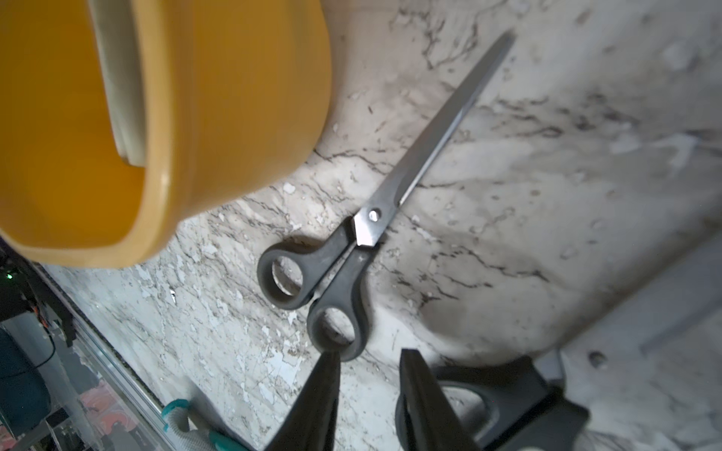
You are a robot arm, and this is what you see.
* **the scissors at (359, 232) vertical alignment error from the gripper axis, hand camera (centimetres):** 4 up
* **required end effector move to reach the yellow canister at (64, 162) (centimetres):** 15 to the left, 6 up and 6 forward
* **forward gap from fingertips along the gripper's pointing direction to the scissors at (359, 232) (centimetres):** 3
